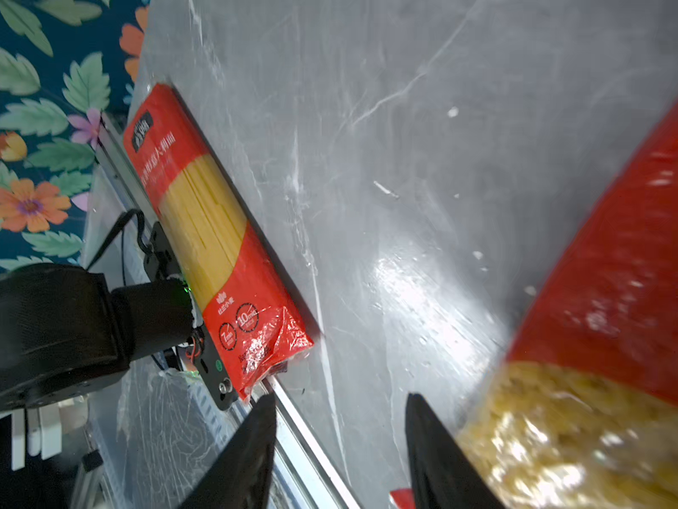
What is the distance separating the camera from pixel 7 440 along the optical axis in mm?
490

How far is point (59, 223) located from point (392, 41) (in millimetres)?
586

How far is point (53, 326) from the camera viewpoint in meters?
0.196

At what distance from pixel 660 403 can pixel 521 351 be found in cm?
3.6

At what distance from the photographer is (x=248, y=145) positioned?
239mm

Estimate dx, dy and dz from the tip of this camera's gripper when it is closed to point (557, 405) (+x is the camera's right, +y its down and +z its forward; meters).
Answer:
(0.078, 0.001, 0.006)

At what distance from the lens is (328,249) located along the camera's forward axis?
20.2cm

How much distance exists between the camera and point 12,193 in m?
0.395

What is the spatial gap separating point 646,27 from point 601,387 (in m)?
0.125

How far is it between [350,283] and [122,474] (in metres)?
0.579

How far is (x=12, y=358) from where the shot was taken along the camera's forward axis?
0.589 feet

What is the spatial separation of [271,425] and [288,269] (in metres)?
0.143

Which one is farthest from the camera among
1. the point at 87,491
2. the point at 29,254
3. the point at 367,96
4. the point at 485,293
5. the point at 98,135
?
the point at 87,491

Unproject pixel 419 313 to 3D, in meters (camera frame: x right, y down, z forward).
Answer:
(0.047, 0.032, 0.169)

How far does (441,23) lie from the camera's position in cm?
14.8

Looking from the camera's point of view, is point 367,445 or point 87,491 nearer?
point 367,445

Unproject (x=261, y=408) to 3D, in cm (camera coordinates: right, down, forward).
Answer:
(-2.5, 4.6, 9.1)

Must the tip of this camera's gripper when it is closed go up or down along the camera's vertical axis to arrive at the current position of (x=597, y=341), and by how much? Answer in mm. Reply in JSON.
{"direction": "up", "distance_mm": 22}

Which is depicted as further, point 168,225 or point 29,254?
point 29,254

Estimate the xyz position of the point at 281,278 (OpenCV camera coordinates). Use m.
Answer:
(-0.047, 0.018, 0.232)

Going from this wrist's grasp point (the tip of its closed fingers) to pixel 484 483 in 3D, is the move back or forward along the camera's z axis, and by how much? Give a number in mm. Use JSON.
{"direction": "back", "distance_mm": 38}

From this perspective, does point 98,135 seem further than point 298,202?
Yes

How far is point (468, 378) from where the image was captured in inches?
6.15

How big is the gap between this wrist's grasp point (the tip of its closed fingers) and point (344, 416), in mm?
126

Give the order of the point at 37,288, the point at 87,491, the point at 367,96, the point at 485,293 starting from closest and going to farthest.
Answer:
1. the point at 485,293
2. the point at 367,96
3. the point at 37,288
4. the point at 87,491

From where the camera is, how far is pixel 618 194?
9.7cm

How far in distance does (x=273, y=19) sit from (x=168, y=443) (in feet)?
1.523
